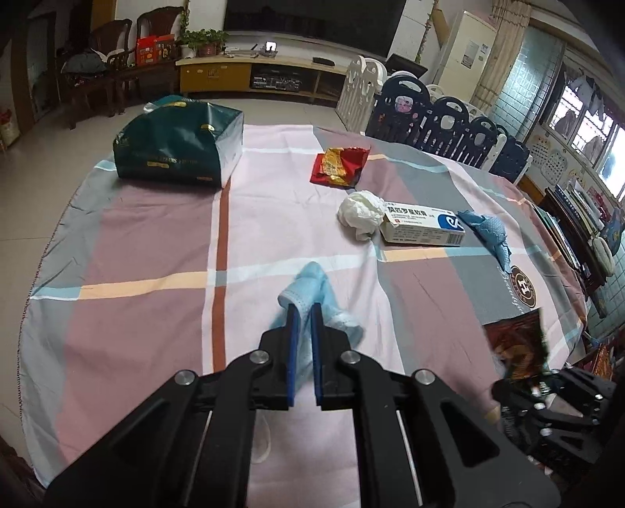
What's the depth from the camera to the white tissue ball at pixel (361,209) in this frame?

Approximately 233 mm

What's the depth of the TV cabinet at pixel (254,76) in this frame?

Approximately 1632 mm

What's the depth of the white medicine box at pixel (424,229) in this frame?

Approximately 254 mm

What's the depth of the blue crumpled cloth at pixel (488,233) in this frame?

Approximately 296 mm

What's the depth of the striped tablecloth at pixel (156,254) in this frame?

Approximately 189 mm

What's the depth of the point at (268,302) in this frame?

Approximately 185 mm

